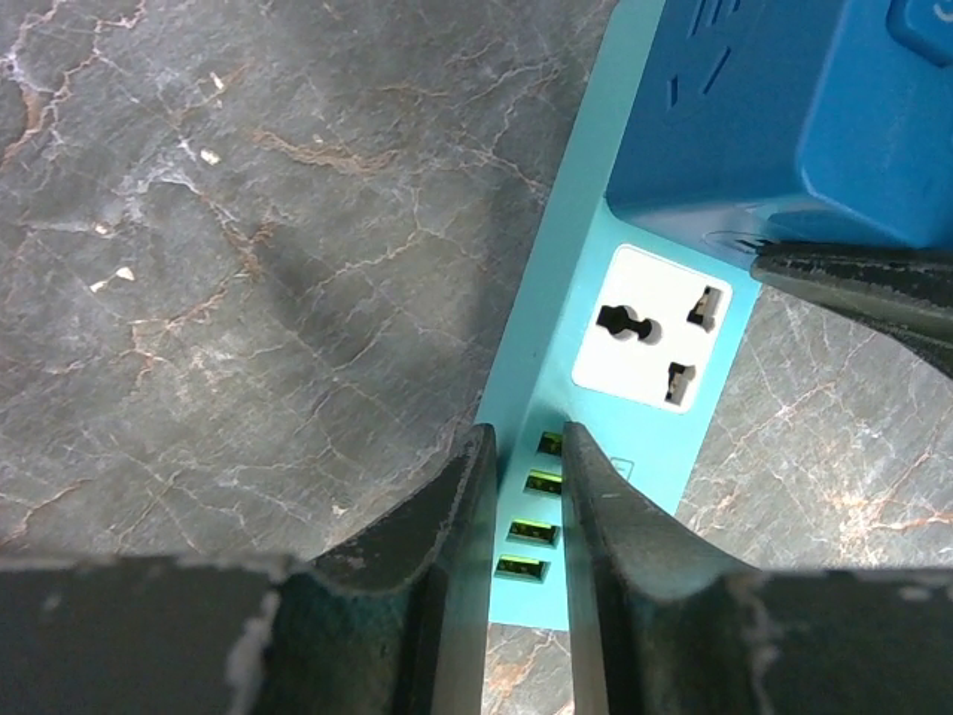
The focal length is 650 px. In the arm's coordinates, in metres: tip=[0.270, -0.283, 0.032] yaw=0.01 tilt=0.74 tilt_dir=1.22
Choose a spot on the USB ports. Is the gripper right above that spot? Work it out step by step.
USB ports: pixel (533, 532)
Where the gripper would land: (526, 440)
Offset right in the picture ≈ 0.002 m
Offset up in the picture ≈ -0.024 m
Picture right, in the arm's axes = (cos(yaw), sin(yaw)) = (cos(0.01), sin(0.01)) = (1.000, 0.010)
Picture up, in the arm's axes = (-sin(yaw), cos(yaw)) = (-0.010, 1.000)
Move = offset right × picture right + offset up × picture up = 0.002 × (1.000, 0.010) + (-0.024) × (-0.010, 1.000) = (0.002, -0.024) m
Target = tip + move = (0.270, -0.283) + (0.002, -0.024) = (0.272, -0.307) m
Distance to move = √(0.002² + (-0.024)²) = 0.024 m
Lined up (within 0.02 m)? 0.024 ≥ 0.02, so no
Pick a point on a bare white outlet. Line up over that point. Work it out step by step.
Bare white outlet: pixel (652, 328)
Where the gripper would land: (526, 440)
Offset right in the picture ≈ 0.030 m
Offset up in the picture ≈ 0.025 m
Picture right, in the arm's axes = (cos(yaw), sin(yaw)) = (cos(0.01), sin(0.01)) = (1.000, 0.010)
Picture up, in the arm's axes = (-sin(yaw), cos(yaw)) = (-0.010, 1.000)
Move = offset right × picture right + offset up × picture up = 0.030 × (1.000, 0.010) + 0.025 × (-0.010, 1.000) = (0.030, 0.025) m
Target = tip + move = (0.270, -0.283) + (0.030, 0.025) = (0.300, -0.258) m
Distance to move = √(0.030² + 0.025²) = 0.039 m
Lined up already (within 0.02 m)? 0.039 ≥ 0.02, so no
